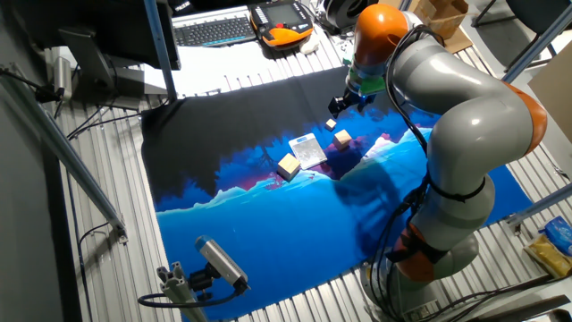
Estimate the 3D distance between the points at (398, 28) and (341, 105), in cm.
35.6
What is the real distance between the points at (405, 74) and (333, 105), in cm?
40.1
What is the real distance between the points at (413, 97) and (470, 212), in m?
0.264
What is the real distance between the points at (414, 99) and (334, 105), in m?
0.408
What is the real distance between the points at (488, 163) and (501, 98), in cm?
11.9
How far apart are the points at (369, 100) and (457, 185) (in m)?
0.595
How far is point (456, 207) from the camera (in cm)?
82.9
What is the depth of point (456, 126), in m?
0.713
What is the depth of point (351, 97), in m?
1.216
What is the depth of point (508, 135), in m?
0.699
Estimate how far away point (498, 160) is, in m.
0.718
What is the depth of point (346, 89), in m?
1.222
